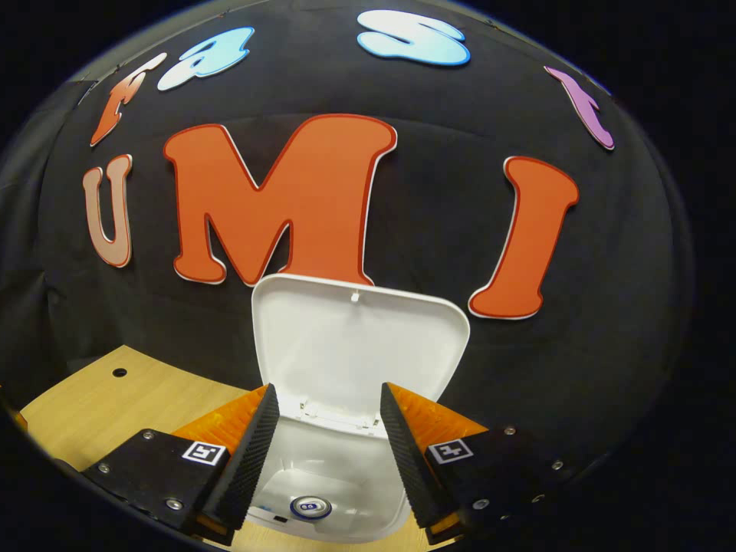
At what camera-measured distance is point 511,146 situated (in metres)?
0.256

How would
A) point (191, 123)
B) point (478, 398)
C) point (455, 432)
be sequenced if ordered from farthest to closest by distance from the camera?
point (478, 398) → point (191, 123) → point (455, 432)

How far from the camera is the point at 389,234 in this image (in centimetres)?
30.9

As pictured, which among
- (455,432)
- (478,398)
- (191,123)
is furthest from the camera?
(478,398)

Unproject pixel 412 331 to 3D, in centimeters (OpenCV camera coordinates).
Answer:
(3.4, 4.5, 17.5)

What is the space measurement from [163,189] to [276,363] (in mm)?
351

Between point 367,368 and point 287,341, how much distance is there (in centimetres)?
7.2

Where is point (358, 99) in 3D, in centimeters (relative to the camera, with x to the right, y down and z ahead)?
(0.1, -25.1, 23.6)

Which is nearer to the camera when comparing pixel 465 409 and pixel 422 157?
pixel 422 157

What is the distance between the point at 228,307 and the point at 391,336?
0.312 meters

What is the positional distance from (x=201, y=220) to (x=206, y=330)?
250 mm

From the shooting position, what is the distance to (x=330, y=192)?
0.916 ft

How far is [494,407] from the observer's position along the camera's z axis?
462 mm

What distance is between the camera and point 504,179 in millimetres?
274

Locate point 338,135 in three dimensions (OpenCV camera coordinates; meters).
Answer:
(-0.027, -0.190, 0.250)

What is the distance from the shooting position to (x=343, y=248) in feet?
1.021

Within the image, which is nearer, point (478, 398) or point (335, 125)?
point (335, 125)

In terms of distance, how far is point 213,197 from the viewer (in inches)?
10.90

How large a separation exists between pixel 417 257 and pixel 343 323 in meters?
0.177

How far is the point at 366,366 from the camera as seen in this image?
0.626ft

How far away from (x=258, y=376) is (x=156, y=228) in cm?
39.2

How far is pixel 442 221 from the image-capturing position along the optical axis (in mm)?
302

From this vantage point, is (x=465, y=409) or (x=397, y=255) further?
(x=465, y=409)
